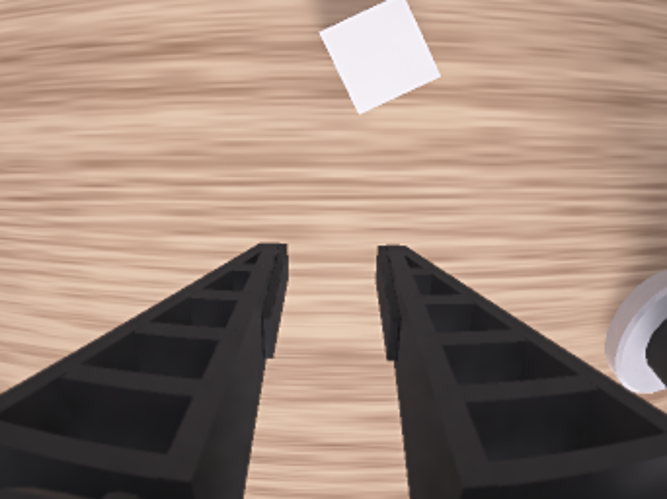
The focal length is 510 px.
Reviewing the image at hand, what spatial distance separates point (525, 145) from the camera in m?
0.254

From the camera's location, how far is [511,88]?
0.242 meters

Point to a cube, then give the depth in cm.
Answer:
(379, 53), 20.0 cm

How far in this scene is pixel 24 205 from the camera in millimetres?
271

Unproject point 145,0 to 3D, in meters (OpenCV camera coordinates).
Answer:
(-0.097, -0.124, 0.225)

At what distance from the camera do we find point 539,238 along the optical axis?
0.904ft

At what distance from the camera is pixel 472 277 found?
0.285m

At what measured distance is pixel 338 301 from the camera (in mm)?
291

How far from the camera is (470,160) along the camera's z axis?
0.846ft

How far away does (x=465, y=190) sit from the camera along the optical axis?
264mm
